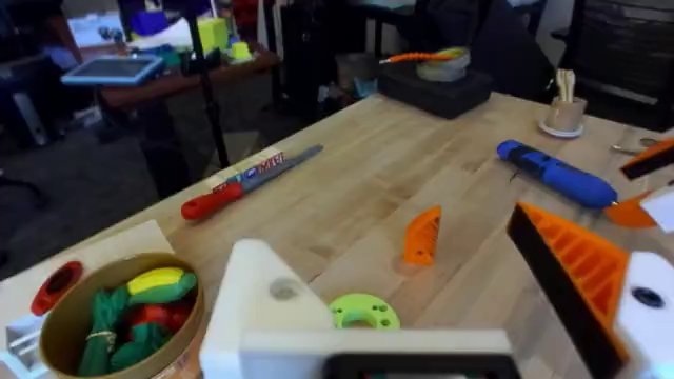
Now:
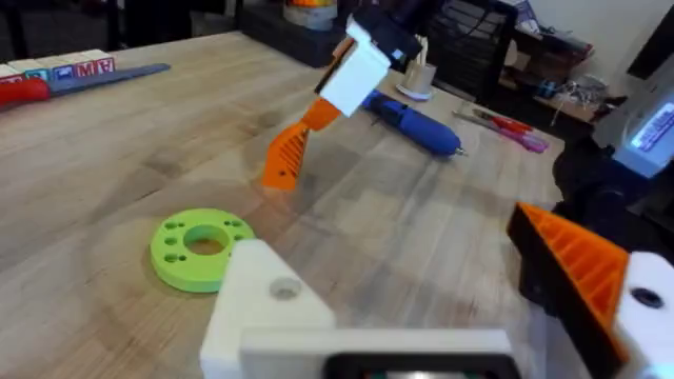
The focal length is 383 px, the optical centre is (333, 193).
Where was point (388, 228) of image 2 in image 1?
[527, 306]
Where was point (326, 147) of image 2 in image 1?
[463, 214]
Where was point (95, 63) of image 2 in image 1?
[270, 160]
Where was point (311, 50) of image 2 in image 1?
[444, 103]
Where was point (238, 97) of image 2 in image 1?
[379, 168]
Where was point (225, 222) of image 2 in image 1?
[373, 307]
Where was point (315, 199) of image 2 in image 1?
[452, 275]
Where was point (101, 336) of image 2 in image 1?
out of view
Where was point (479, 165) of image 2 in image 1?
hidden
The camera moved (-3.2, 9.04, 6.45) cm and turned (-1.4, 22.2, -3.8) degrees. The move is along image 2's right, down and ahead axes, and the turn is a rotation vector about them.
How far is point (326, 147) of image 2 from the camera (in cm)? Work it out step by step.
Match in image 1: (463, 214)
Lens distortion: small
Corrected for the turn = (463, 214) rotated by (1.4, -22.2, 3.8) degrees = (309, 207)
Shift in y = 207 - 147 = 60 px
Pixels from centre = 207 - 193 = 14 px
Depth = (focal length * move down - pixels from centre * move ahead) / shift = (383 * 9.04 - 14 * 6.45) / 60 = (3462.32 - 90.3) / 60 = 3372.02 / 60 = 56.2 cm
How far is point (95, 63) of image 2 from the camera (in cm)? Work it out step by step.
Match in image 1: (270, 160)
Lens distortion: small
Corrected for the turn = (270, 160) rotated by (1.4, -22.2, 3.8) degrees = (101, 134)
Shift in y = 134 - 63 = 71 px
Pixels from centre = 134 - 193 = -59 px
Depth = (focal length * move down - pixels from centre * move ahead) / shift = (383 * 9.04 - (-59) * 6.45) / 71 = (3462.32 - (-380.55)) / 71 = 3842.87 / 71 = 54.1 cm
